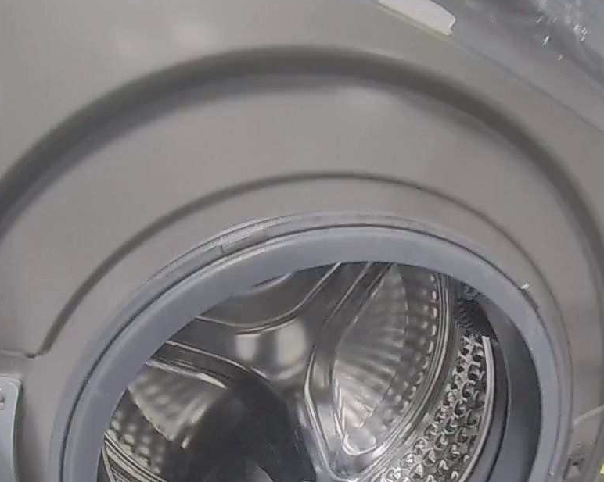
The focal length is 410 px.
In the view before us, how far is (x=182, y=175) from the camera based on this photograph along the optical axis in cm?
17.6

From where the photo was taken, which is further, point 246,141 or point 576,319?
point 576,319

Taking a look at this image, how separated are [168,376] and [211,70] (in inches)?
15.79

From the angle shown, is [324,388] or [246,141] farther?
[324,388]

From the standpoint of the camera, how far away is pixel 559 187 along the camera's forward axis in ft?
0.69

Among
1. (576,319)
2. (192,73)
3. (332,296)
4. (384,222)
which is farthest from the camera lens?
(332,296)

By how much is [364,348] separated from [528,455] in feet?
0.94

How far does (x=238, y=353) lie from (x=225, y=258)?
0.32 metres

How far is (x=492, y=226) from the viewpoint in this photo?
209 millimetres

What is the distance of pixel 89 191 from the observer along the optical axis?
16.8 centimetres

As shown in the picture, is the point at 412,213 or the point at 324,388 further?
the point at 324,388

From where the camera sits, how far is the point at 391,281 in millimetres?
522

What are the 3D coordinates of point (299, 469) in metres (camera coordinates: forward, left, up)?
(0.482, 0.019, -0.289)

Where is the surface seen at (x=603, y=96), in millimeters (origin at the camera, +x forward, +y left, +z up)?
(203, -177, 101)

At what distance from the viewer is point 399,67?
180 mm

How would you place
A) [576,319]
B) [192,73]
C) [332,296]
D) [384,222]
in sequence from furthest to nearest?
[332,296] → [576,319] → [384,222] → [192,73]

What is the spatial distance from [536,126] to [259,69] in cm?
14.6

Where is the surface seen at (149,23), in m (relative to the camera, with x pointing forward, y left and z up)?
(0.158, 0.064, 0.084)

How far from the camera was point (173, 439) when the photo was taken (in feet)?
1.60

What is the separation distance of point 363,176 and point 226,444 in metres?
0.43

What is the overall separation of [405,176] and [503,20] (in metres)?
0.10

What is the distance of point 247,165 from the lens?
181 millimetres

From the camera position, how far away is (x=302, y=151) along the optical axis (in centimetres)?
18.5
